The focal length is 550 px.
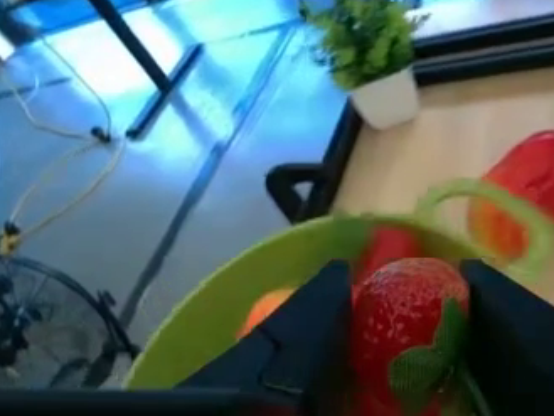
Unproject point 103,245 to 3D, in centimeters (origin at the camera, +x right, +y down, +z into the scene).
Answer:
(-68.3, 14.7, 230.5)

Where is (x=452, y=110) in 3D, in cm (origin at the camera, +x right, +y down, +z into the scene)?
(18.9, -10.5, 56.4)

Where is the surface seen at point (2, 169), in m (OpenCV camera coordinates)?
(-1.541, -0.224, 3.319)

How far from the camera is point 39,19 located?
4508 millimetres

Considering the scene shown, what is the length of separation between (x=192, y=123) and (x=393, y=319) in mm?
2644

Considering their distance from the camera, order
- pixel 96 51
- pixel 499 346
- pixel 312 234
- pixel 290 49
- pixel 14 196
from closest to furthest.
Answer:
pixel 499 346, pixel 312 234, pixel 290 49, pixel 14 196, pixel 96 51

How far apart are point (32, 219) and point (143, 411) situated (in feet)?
9.607

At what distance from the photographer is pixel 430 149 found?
541mm

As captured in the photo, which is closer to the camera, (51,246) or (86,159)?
(51,246)

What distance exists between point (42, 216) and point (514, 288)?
9.371ft

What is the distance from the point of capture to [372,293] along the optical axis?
95 mm

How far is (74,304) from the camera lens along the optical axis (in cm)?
153.5

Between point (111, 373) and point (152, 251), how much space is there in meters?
0.528

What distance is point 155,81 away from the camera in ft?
9.961

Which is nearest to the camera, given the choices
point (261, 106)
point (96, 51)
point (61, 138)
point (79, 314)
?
point (79, 314)

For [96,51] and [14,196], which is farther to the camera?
[96,51]

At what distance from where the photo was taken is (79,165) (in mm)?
2909

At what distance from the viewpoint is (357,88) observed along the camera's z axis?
1.794ft

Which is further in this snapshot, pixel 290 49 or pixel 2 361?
pixel 290 49

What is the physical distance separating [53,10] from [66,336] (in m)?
3.527

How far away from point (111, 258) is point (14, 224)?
2.732 feet

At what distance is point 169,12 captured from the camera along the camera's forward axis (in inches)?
155.44

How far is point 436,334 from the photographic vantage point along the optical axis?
0.287 ft
